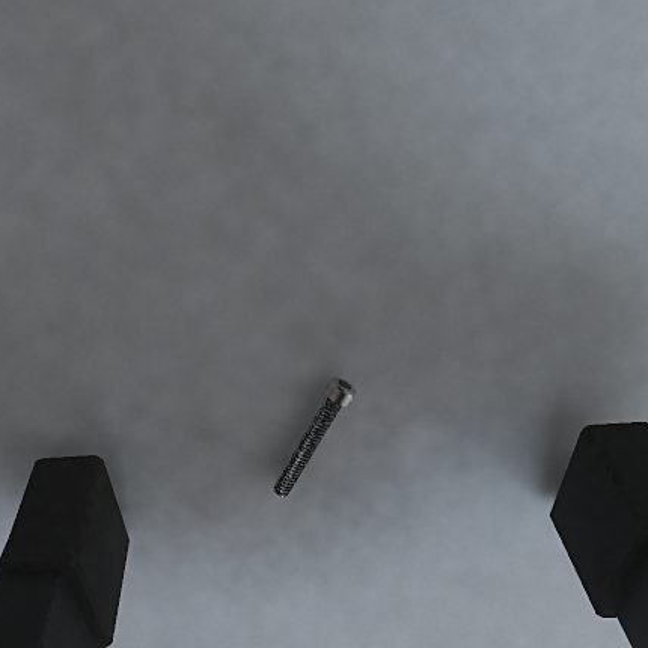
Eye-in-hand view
Along the approach direction, how far is the spot at pixel (21, 270) past the fingertips?
A: 1.4 centimeters
B: 2.8 centimeters
-> A
tool tip to the bolt, distance please
Give it in centimetres.
-> 1.1 centimeters
How far must the jaws travel forward to reach the level of the spot at pixel (606, 38)?
A: 9.4 centimeters
B: 2.3 centimeters
C: 4.7 centimeters
D: 18.7 centimeters
-> B
Gripper needs to go left or right to reach the spot at pixel (606, 38)?
A: left
B: right
-> B
Which direction and how far sideways to align the fingertips with the spot at pixel (21, 270)?
A: 4.9 centimeters right
B: 4.9 centimeters left
-> B
